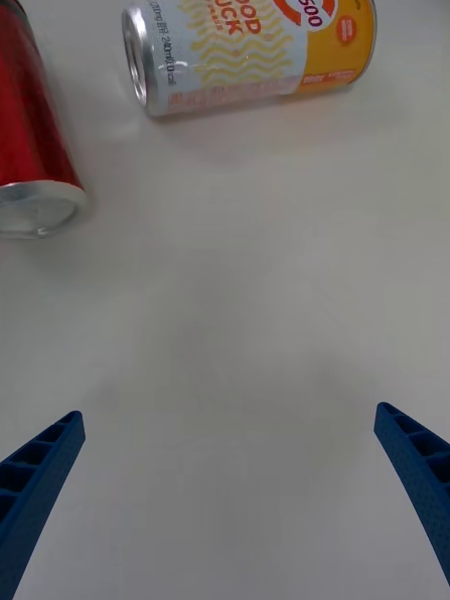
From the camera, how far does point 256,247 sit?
0.233 metres

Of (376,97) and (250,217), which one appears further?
(376,97)

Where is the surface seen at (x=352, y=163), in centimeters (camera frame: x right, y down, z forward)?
(8.4, -9.0, 25.8)

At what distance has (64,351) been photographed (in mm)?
202

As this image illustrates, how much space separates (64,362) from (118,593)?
11.4 centimetres

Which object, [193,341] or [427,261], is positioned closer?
[193,341]

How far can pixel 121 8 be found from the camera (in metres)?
0.242

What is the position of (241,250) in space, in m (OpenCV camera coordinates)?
(0.009, -0.029, 0.231)

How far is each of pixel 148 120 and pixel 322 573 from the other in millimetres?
273

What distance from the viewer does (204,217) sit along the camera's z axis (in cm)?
23.0

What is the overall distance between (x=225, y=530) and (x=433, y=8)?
1.274 feet

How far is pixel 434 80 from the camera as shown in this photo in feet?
0.938

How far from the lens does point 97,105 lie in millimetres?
228

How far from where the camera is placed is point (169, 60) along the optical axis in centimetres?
19.0

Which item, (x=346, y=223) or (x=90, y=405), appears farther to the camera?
(x=346, y=223)

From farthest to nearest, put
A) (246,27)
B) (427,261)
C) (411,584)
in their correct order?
(427,261)
(411,584)
(246,27)

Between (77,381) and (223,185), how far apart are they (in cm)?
13.7

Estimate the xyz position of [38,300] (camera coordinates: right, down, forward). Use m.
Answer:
(-0.095, 0.000, 0.203)

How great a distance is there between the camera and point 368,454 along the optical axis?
0.740 ft

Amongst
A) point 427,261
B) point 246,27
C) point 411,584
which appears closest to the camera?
point 246,27

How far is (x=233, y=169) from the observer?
239 mm

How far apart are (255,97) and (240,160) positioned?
1.42 inches

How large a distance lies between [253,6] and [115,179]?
11.4 cm
